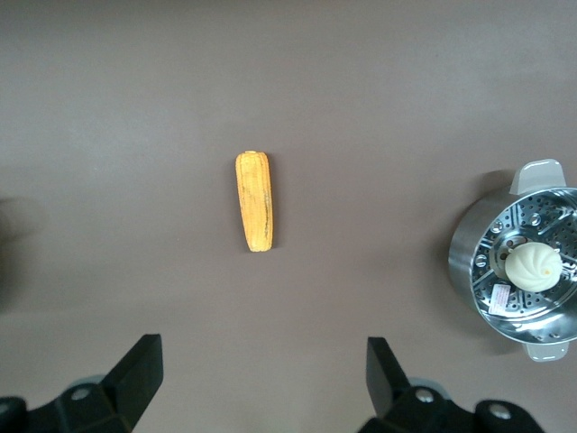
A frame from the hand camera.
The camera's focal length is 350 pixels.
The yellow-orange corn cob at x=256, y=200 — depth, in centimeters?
Around 52.6 centimeters.
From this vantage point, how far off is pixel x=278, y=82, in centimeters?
Around 53.2 centimeters.
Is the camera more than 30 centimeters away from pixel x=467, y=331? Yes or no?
Yes.
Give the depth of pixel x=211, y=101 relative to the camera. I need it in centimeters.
Around 53.8 centimeters.
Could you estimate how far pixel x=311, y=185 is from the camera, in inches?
Around 22.1 inches.
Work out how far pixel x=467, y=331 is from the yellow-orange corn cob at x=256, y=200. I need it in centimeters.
Around 43.5 centimeters.
